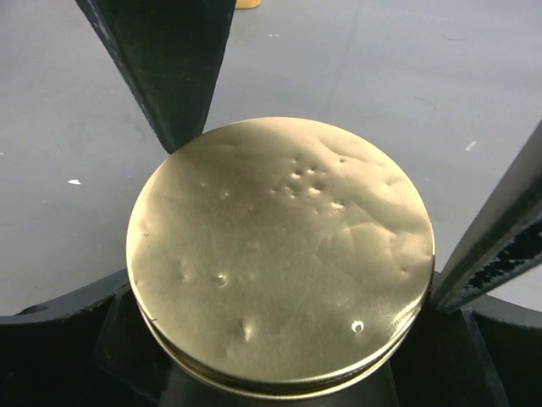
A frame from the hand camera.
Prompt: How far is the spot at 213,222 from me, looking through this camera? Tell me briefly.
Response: Around 8.6 centimetres.

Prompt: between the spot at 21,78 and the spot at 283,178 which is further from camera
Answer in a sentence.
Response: It would be the spot at 21,78.

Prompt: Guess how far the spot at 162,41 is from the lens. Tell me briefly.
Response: Looks like 8.8 centimetres.

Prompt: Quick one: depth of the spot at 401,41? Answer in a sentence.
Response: I'd say 25.8 centimetres.

